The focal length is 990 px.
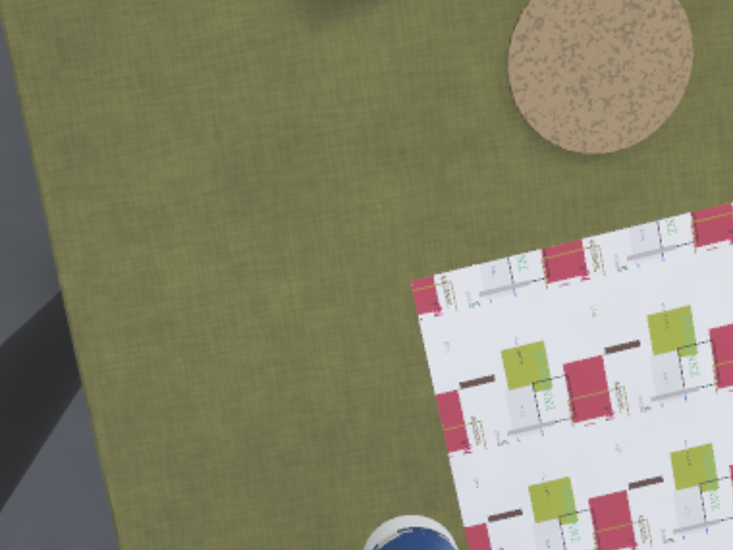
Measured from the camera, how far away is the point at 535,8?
472mm

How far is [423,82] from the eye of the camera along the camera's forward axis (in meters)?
0.476

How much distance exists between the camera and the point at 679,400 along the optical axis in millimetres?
516

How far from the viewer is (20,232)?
4.183 feet

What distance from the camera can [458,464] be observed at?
0.509 meters

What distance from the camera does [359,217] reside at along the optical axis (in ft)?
1.586

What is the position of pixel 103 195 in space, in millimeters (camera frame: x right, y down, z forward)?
(-126, -38, 469)

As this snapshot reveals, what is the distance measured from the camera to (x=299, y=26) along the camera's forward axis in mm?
466

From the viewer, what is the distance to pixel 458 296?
0.495 metres
